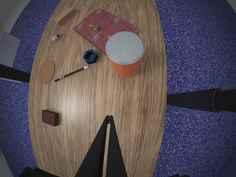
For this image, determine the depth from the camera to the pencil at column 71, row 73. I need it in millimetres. Around 281 millimetres.
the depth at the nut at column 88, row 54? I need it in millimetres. It's about 279 millimetres away.
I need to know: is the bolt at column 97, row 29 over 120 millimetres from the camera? yes
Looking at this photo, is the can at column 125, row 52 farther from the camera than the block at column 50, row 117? no
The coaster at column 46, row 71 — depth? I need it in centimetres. 29.8 centimetres.
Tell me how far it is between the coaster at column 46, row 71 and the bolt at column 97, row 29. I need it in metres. 0.245 metres
